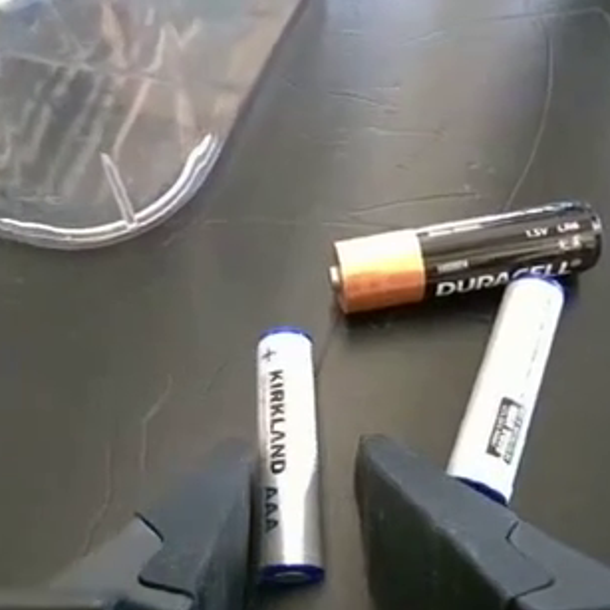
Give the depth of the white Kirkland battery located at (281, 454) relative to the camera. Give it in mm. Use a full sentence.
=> The camera sees the white Kirkland battery located at (281, 454) at a depth of 95 mm.
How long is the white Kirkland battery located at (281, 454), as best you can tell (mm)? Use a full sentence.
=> Lengthwise, the white Kirkland battery located at (281, 454) comes in at around 39 mm.
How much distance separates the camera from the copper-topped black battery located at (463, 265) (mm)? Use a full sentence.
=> Along the camera's viewing axis, the copper-topped black battery located at (463, 265) is 103 mm out.
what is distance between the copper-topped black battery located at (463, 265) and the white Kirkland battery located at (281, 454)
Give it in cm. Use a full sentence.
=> The copper-topped black battery located at (463, 265) and the white Kirkland battery located at (281, 454) are 4.2 cm apart.
